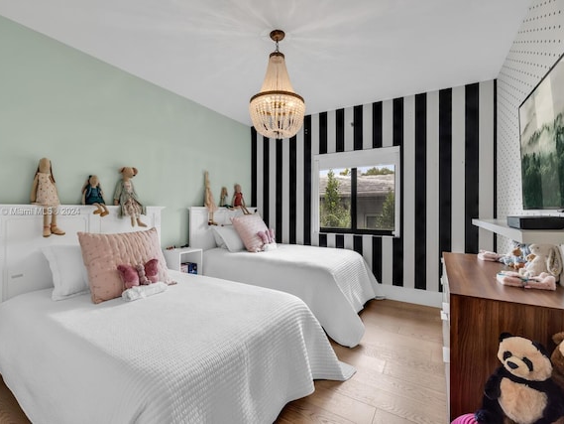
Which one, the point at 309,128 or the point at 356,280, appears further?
the point at 309,128

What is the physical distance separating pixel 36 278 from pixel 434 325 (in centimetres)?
331

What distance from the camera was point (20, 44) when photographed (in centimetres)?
191

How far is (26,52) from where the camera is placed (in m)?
1.94

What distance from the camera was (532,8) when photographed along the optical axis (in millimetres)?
1806

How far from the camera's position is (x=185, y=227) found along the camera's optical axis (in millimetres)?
3243

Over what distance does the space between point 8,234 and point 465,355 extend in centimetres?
273

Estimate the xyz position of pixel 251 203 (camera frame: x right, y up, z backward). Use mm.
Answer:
(-488, 141, -4332)

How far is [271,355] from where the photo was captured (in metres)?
1.38

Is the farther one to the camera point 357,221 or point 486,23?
point 357,221

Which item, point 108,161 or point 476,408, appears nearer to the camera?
point 476,408

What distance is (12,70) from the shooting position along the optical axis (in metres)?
1.88

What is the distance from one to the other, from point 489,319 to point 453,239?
213 cm

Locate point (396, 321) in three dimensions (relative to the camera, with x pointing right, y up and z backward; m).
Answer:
(1.11, -1.06, -2.75)

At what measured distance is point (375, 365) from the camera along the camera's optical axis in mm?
2003

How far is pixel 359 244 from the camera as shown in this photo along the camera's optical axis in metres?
3.59

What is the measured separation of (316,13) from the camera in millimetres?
1847

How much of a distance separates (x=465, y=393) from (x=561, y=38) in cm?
173

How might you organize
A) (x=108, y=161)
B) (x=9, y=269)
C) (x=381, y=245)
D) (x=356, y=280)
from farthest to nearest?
(x=381, y=245) > (x=356, y=280) > (x=108, y=161) > (x=9, y=269)

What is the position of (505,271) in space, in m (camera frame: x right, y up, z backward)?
(1.24, -0.33, -1.60)

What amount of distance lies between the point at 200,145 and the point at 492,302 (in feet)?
10.3

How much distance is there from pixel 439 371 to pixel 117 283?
221 centimetres

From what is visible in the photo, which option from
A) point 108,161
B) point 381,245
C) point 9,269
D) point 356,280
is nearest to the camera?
point 9,269
